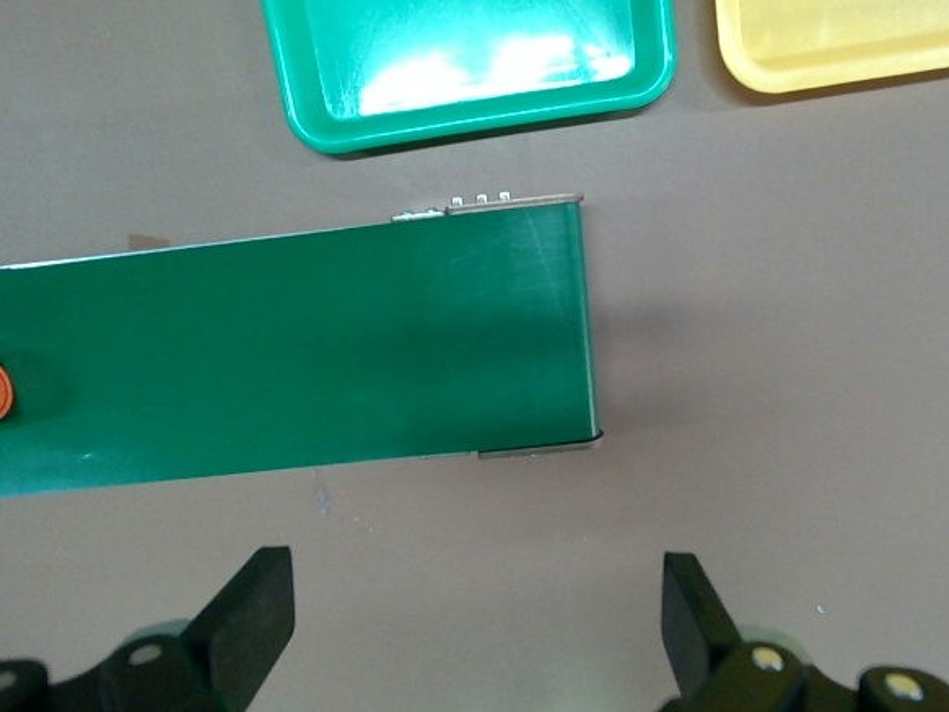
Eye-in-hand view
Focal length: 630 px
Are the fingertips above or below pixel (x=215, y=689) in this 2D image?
above
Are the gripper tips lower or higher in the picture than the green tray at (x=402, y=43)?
lower
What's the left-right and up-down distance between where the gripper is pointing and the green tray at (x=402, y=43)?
left 68 millimetres / up 225 millimetres
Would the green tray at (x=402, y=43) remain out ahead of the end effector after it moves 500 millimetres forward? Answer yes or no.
no
